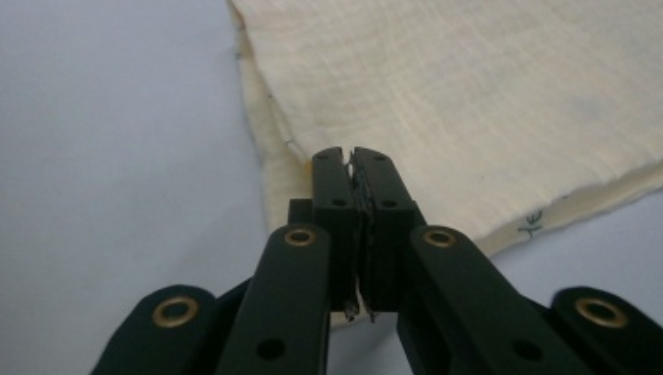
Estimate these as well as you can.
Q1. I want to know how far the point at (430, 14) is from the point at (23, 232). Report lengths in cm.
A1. Somewhere around 19.3 centimeters.

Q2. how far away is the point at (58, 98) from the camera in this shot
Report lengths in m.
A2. 0.154 meters.

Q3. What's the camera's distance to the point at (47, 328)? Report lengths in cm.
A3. It's roughly 10.9 centimeters from the lens.

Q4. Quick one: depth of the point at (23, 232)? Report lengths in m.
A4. Roughly 0.124 meters.

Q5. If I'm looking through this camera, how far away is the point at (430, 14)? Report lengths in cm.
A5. That's 18.8 centimeters.

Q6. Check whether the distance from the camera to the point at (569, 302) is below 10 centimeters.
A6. yes

